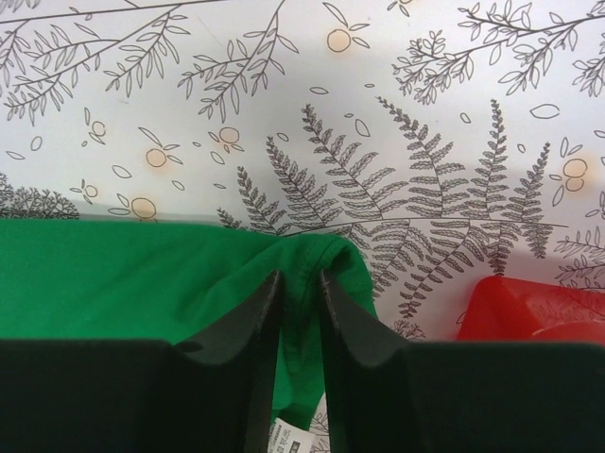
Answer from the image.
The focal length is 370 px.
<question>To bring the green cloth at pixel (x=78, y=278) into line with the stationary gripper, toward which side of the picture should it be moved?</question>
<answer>right</answer>
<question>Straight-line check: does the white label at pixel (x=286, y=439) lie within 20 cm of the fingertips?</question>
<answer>Yes.</answer>
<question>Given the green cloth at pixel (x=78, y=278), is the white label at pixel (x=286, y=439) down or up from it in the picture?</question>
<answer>down</answer>
